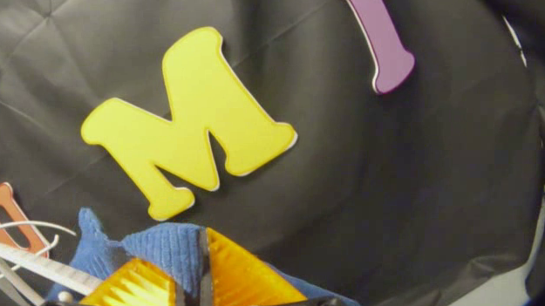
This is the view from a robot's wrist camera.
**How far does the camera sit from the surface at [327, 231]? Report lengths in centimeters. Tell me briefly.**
Depth: 56.4 centimeters.

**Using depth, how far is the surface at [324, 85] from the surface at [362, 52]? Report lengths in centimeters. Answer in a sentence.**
My estimate is 10.8 centimeters.

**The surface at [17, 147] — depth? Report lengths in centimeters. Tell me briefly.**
About 45.4 centimeters from the camera.

